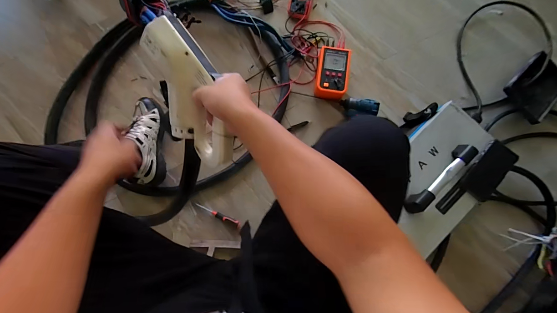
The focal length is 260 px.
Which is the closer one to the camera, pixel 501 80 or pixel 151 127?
pixel 151 127

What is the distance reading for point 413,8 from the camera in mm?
966

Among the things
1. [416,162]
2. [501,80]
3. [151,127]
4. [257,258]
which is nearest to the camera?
[257,258]

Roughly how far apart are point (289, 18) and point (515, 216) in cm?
103.7

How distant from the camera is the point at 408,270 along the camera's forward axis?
0.218 m

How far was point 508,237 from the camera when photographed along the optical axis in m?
0.844

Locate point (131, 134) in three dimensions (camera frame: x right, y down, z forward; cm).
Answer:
(-42.1, -6.3, 73.4)

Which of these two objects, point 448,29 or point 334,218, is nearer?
point 334,218

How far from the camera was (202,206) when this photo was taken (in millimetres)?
833

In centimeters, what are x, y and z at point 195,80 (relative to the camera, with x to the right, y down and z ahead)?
(-13.0, -11.9, 40.1)

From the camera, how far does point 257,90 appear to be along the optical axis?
0.866 metres

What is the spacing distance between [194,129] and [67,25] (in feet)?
3.051

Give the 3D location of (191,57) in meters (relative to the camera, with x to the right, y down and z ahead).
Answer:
(-0.135, -0.153, 0.395)

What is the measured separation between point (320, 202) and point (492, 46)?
3.479 ft

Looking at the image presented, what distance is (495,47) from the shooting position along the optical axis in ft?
2.965

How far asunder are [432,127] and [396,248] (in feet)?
2.024

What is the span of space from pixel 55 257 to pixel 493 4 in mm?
1455

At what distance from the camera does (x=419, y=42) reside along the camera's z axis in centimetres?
96.4

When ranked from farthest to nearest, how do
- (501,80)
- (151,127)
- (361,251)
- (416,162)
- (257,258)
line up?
(501,80)
(151,127)
(416,162)
(257,258)
(361,251)

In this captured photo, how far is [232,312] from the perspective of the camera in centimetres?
31.1

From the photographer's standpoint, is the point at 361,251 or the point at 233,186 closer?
the point at 361,251

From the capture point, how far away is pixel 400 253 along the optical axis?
0.227 m

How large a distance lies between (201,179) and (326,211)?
641 mm
